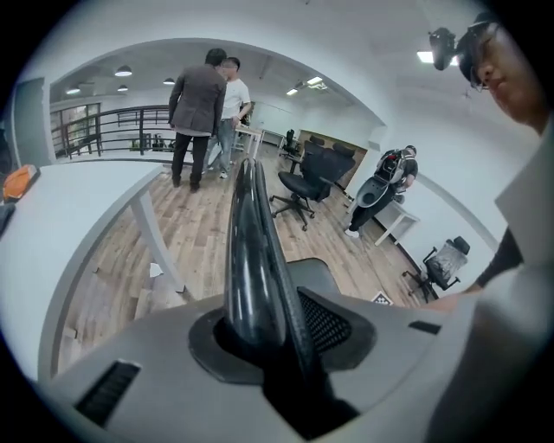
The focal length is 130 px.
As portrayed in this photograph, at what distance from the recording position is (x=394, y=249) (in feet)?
6.660

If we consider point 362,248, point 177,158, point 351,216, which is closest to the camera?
point 177,158

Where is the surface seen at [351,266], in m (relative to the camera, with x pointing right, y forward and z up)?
(0.827, 1.332, -0.515)

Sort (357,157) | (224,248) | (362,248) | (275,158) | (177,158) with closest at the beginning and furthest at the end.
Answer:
(224,248) < (177,158) < (362,248) < (357,157) < (275,158)

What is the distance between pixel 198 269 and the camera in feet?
2.702

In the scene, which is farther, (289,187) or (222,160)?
(222,160)

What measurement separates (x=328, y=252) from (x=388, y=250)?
1483 mm

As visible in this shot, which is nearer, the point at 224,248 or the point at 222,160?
the point at 224,248

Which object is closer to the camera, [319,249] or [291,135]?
[319,249]

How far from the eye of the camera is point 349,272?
49.14 inches

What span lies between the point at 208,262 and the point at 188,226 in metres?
0.445

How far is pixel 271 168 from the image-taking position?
3158 mm

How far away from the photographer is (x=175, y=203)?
1.219 meters

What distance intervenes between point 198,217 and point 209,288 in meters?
0.742

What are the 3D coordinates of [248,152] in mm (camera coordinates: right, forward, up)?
(-950, 3777, 2180)

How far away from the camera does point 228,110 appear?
1374 mm

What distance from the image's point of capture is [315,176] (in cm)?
163.0

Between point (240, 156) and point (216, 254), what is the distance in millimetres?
3167

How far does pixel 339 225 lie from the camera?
198.7 cm

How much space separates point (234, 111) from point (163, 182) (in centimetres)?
138.8

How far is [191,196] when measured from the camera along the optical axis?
139.3 centimetres

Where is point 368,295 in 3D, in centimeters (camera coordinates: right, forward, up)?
(90.8, 107.5, -75.3)

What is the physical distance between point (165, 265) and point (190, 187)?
55.41 inches
